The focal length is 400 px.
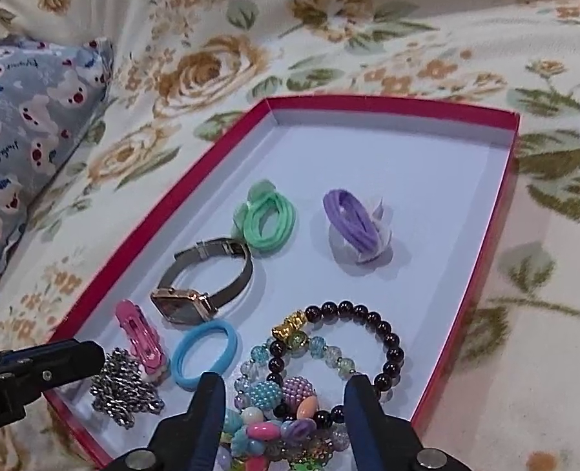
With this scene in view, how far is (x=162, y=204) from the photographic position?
27.5 cm

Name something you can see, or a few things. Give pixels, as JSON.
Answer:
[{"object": "knobbly multicoloured plastic bead bracelet", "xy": [272, 420]}]

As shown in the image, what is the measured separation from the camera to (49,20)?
0.616 m

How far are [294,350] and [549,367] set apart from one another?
0.390ft

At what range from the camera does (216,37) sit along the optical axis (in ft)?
1.621

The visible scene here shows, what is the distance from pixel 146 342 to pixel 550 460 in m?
0.208

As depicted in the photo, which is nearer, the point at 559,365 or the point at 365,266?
the point at 559,365

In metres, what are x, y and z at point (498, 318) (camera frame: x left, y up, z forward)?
(-0.095, -0.035, 0.160)

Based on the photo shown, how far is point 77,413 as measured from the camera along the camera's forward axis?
0.661ft

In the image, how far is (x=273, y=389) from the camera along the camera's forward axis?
0.158 m

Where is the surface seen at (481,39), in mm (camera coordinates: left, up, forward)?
(-195, 206, 339)

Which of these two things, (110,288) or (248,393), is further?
(110,288)

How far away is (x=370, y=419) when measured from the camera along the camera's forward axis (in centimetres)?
9.1

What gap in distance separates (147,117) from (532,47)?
50.5 centimetres

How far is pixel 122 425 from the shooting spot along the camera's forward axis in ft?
0.611

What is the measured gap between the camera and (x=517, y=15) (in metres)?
0.343

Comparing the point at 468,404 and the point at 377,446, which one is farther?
the point at 468,404

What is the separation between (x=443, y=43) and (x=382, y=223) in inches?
10.68
